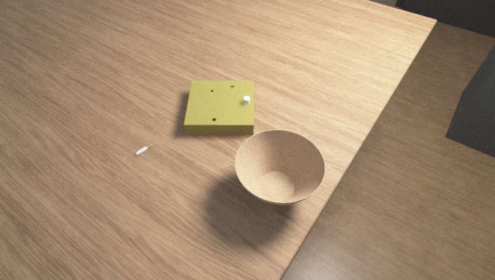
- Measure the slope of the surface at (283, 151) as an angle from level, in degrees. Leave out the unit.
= 58
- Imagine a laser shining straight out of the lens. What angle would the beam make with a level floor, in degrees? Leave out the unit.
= 50
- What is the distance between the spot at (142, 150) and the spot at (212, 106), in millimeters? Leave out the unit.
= 158
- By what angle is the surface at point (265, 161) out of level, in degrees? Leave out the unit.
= 54
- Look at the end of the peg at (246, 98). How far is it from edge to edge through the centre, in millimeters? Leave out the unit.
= 12
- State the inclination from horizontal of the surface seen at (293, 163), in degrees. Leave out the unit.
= 55
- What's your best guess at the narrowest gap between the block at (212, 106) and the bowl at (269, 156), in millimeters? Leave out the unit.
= 67
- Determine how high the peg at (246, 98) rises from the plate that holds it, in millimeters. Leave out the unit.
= 11
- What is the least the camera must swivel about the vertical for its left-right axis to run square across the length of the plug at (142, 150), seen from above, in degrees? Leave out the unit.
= 47
